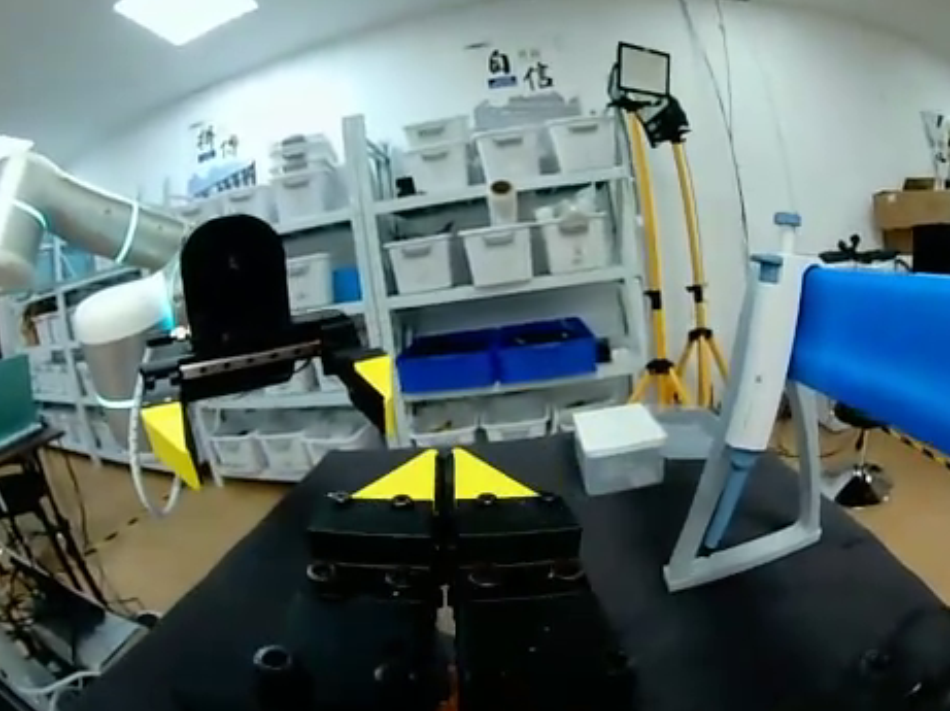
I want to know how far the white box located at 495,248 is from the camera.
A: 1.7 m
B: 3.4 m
A
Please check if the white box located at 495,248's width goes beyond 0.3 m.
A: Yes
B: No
B
